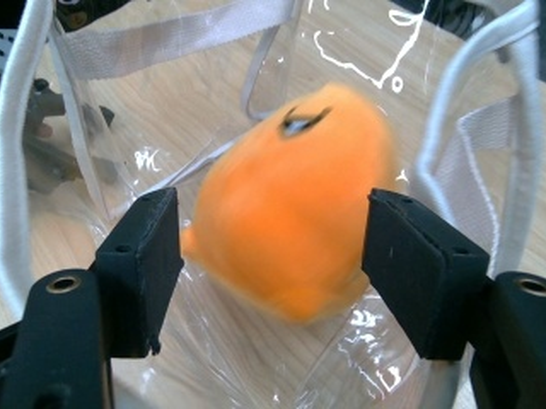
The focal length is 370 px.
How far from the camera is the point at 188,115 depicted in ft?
1.24

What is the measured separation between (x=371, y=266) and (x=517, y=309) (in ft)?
0.14

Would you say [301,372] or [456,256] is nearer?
[456,256]

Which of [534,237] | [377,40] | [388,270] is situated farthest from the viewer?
[377,40]

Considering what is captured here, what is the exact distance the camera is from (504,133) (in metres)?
0.17

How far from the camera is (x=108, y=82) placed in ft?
1.32

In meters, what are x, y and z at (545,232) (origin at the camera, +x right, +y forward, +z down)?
(0.216, 0.313, 0.022)

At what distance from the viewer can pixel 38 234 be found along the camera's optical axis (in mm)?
306

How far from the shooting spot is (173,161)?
1.145 feet

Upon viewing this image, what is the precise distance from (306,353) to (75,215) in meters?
0.23

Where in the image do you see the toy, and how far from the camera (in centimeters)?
(290, 200), 16.6 centimeters

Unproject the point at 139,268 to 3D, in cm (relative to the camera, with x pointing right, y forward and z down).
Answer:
(-2.6, 7.0, 1.2)

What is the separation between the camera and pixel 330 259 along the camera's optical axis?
16.6 centimetres

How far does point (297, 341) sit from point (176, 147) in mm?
211

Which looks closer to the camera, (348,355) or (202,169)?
(348,355)

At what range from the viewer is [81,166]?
24.0cm

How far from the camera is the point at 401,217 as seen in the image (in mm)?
89

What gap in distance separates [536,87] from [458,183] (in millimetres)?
44
